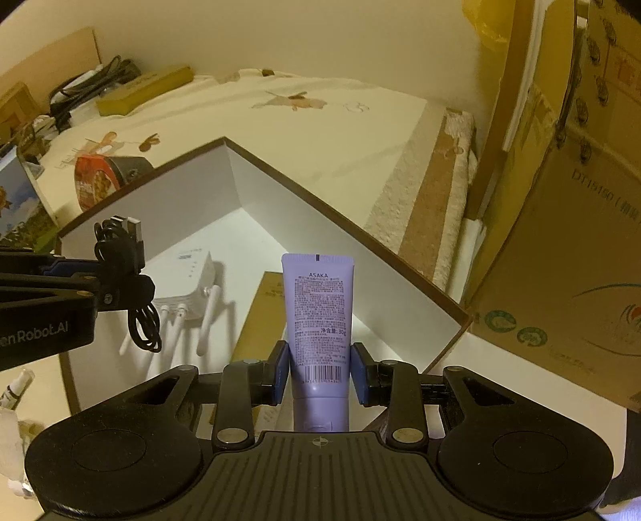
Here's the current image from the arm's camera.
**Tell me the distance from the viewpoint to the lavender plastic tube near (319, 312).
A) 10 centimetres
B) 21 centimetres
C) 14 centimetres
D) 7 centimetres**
C

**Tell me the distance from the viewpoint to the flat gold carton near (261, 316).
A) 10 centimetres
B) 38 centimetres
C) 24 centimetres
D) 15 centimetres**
C

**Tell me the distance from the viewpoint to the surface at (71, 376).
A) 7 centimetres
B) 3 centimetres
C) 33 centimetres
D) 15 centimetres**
D

